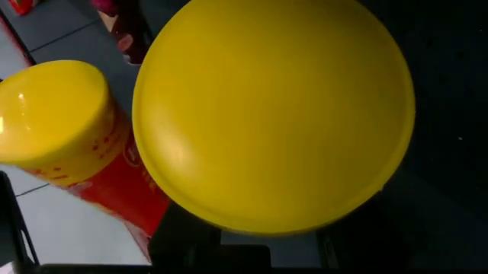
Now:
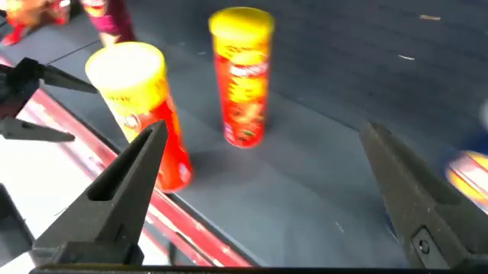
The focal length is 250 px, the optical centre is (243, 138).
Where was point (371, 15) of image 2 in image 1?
out of view
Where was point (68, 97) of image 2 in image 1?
hidden
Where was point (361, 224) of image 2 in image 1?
out of view
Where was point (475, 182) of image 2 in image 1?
out of view
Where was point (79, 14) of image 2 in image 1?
out of view
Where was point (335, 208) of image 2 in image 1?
out of view
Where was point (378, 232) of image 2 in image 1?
out of view
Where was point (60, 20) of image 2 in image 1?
out of view
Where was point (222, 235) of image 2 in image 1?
out of view
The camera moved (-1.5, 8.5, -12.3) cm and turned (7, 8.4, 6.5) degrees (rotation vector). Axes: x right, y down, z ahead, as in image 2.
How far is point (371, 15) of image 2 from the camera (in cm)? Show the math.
In image 1: out of view, so can't triangulate
Depth ≈ 32.1 cm
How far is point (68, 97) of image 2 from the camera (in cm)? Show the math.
In image 1: hidden, so can't triangulate
Depth ≈ 50.4 cm
